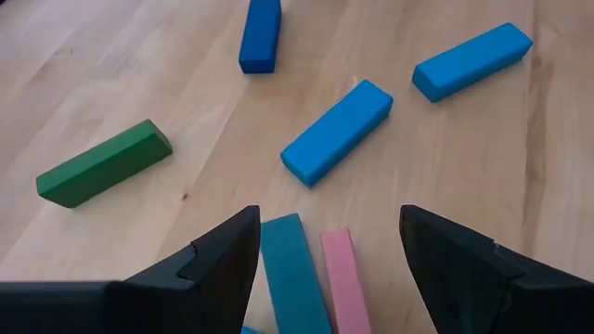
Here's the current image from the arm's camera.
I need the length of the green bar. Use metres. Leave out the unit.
0.076
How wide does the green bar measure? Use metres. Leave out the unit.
0.026
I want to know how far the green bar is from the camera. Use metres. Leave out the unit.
0.184
